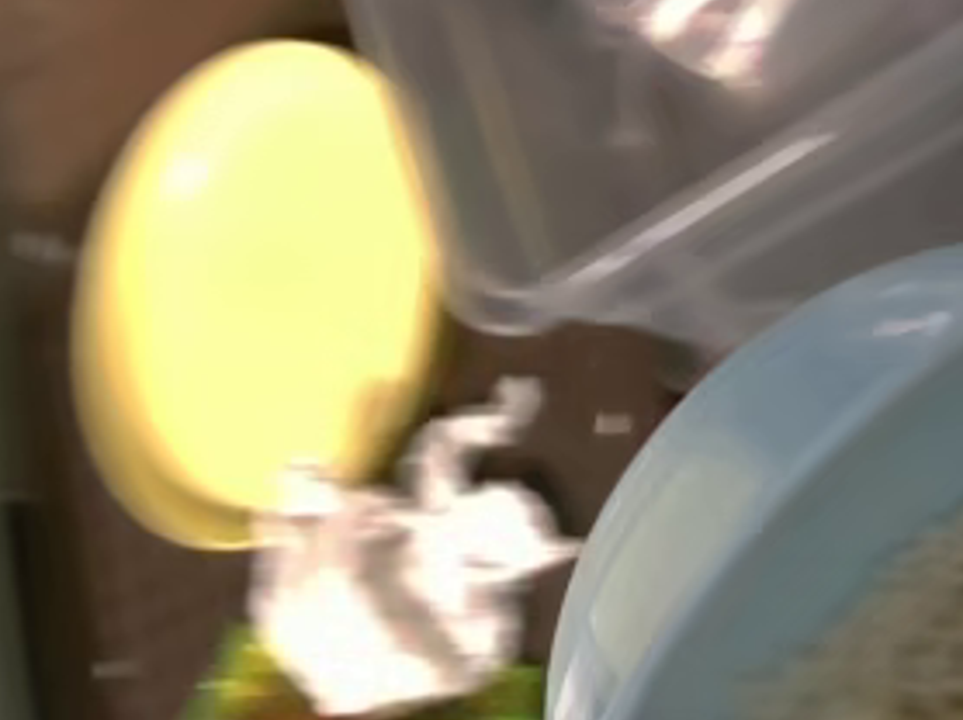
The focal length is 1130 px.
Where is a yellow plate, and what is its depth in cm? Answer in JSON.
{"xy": [258, 316], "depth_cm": 42.7}
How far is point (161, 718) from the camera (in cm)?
45.0
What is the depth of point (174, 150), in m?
0.44
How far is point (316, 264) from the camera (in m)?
0.41
